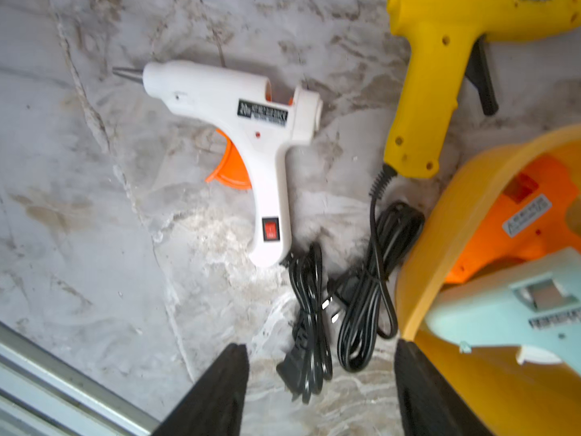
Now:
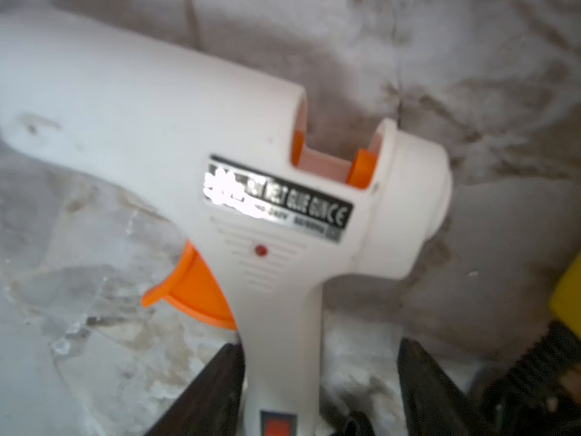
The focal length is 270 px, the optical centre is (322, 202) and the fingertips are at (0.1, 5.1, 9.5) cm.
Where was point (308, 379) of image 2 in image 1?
[282, 204]
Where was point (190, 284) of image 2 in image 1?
[228, 166]
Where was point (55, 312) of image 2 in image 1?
[157, 215]
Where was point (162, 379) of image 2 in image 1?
[212, 250]
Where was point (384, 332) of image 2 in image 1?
[322, 198]
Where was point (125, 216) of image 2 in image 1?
[195, 154]
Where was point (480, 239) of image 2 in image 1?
[353, 140]
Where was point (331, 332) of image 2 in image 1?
[297, 200]
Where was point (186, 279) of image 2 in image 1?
[226, 163]
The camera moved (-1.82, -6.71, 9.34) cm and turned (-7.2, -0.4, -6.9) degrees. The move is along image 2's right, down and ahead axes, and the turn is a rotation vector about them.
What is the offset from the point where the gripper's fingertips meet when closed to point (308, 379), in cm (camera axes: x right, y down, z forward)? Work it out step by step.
In image 1: (282, 204)
Lens distortion: small
Without the rotation = (282, 204) rotated by (7.2, 0.4, 6.9) degrees = (286, 165)
Shift in y = 165 - 379 = -214 px
Pixels from centre = 165 - 202 = -37 px
Depth = (focal length * move down - pixels from centre * move ahead) / shift = (270 * (-6.71) - (-37) * 9.34) / (-214) = (-1811.7 - (-345.58)) / (-214) = -1466.12 / (-214) = 6.9 cm
Right of the camera: about -0.4 cm
Down from the camera: about 4.2 cm
Offset = (right, down, depth) - fingertips = (-0.4, 4.2, 6.9) - (0.1, 5.1, 9.5) = (-0.5, -0.9, -2.6) cm
Between the fingers? no
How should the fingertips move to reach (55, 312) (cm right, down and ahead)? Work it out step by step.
In image 1: (157, 215)
Lens distortion: small
Without the rotation = (157, 215) rotated by (7.2, 0.4, 6.9) degrees = (160, 161)
Shift in y = 161 - 312 = -151 px
Pixels from centre = 161 - 202 = -41 px
Depth = (focal length * move down - pixels from centre * move ahead) / shift = (270 * (-6.71) - (-41) * 9.34) / (-151) = (-1811.7 - (-382.94)) / (-151) = -1428.76 / (-151) = 9.5 cm
Right of the camera: about -9.4 cm
Down from the camera: about 3.6 cm
Offset = (right, down, depth) - fingertips = (-9.4, 3.6, 9.5) - (0.1, 5.1, 9.5) = (-9.5, -1.5, 0.0) cm
Between the fingers? no
